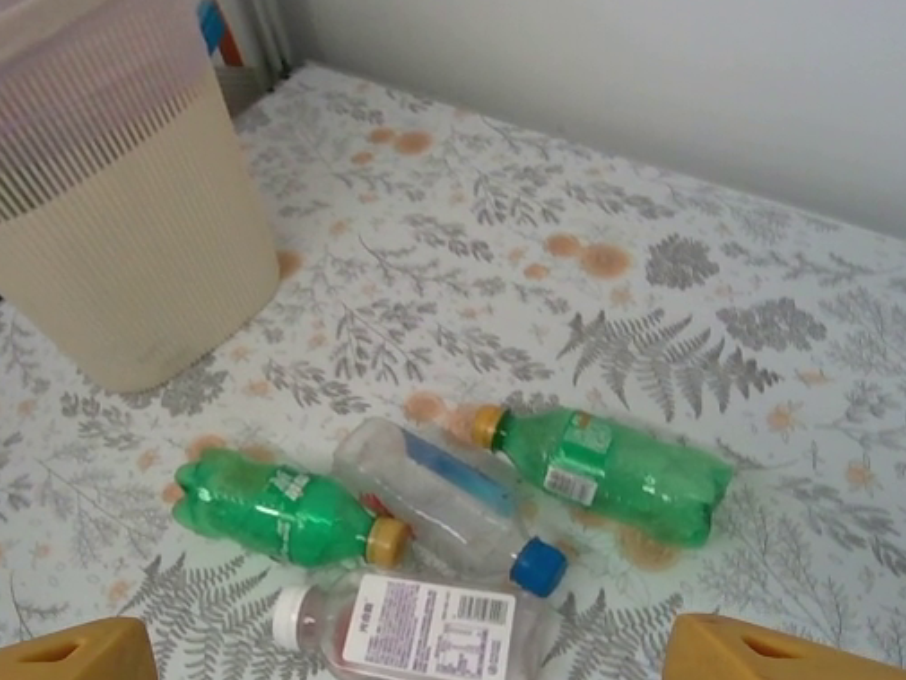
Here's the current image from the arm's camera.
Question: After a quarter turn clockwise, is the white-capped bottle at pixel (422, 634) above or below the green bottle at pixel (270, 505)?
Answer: Below.

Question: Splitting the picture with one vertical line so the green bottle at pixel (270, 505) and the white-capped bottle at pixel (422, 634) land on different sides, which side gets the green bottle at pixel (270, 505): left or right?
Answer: Left.

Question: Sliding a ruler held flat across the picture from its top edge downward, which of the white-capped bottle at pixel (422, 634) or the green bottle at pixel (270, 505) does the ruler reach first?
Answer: The green bottle.

